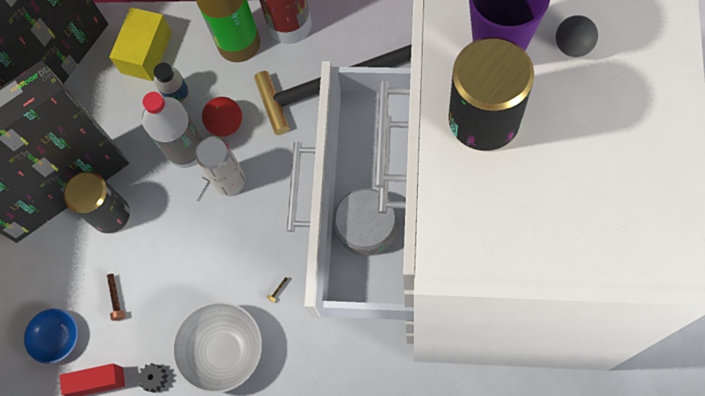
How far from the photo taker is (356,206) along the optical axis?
3.702ft

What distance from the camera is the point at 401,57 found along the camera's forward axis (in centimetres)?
143.9

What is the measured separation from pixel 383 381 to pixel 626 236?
56.0cm

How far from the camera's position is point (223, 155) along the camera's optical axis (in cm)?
128.3

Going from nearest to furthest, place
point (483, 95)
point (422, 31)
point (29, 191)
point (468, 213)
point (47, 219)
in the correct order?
point (483, 95) → point (468, 213) → point (422, 31) → point (29, 191) → point (47, 219)

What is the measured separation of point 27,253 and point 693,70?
3.417ft

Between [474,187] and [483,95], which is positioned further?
[474,187]

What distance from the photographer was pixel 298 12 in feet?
4.616

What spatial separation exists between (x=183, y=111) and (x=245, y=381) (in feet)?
1.386

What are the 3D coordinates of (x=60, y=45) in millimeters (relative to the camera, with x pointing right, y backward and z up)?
(-484, -1430, 254)

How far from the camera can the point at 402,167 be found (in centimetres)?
117.8

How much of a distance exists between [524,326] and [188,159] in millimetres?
662

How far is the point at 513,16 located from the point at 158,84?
0.696m

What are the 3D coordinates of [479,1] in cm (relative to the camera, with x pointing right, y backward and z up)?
(12.7, -86.3, 19.7)

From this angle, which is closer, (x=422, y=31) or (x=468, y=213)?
(x=468, y=213)

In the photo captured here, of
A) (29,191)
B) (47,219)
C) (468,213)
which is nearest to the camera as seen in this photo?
(468,213)

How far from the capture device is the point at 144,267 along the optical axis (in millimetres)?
1377

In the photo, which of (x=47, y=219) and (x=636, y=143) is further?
(x=47, y=219)

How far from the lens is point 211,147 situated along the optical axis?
4.229 feet

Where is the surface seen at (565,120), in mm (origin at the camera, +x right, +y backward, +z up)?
(218, -882, 79)

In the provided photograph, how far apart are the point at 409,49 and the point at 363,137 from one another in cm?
30.3

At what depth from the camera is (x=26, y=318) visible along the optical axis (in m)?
1.364

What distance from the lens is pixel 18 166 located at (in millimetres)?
1238
